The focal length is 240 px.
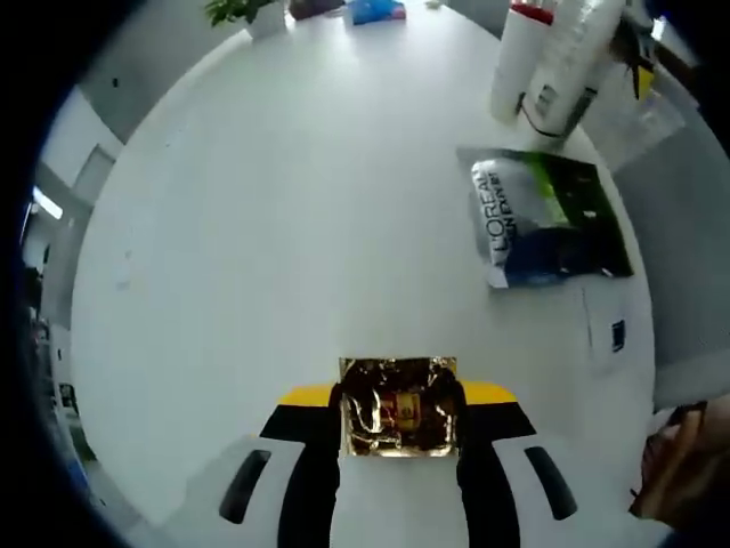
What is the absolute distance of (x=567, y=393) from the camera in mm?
116

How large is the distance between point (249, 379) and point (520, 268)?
7.45 inches

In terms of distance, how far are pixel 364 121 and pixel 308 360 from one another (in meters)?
0.197

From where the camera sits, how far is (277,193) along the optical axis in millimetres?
166

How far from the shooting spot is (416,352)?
5.17 inches

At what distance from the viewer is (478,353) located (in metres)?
0.129

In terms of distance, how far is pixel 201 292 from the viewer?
149 millimetres

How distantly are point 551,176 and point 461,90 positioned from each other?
0.449ft

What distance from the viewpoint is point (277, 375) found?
0.131m

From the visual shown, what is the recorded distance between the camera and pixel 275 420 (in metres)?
0.070

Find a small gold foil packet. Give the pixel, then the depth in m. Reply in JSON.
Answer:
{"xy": [399, 407], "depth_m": 0.116}

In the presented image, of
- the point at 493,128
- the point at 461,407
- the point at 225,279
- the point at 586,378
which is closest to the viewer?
the point at 461,407

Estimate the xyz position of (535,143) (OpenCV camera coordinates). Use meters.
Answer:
(0.120, -0.112, 0.148)

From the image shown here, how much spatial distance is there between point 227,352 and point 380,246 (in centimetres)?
12.9

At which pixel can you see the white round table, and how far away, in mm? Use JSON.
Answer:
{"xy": [285, 228], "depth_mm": 157}

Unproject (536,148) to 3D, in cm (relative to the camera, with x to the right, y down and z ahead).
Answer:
(12.4, -11.1, 15.4)

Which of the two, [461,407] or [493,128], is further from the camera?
[493,128]

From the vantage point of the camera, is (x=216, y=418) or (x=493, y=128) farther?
(x=493, y=128)

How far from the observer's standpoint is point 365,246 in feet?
0.490
